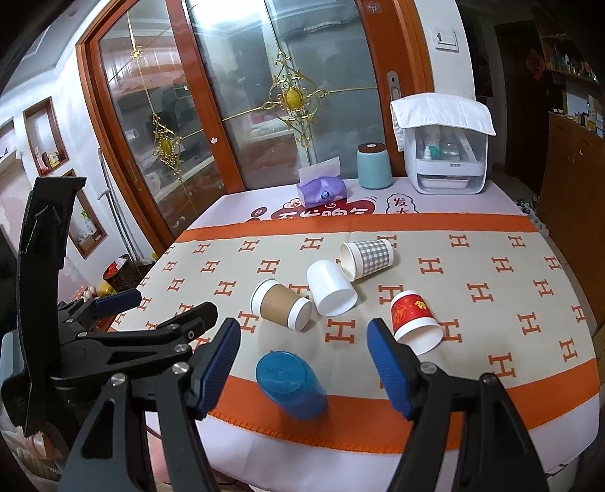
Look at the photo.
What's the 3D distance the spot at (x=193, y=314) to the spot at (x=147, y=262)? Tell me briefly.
164 centimeters or so.
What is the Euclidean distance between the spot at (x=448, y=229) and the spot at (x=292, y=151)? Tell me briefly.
Straight line: 63 centimeters.
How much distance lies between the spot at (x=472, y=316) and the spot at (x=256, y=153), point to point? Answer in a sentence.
The distance is about 89 centimeters.
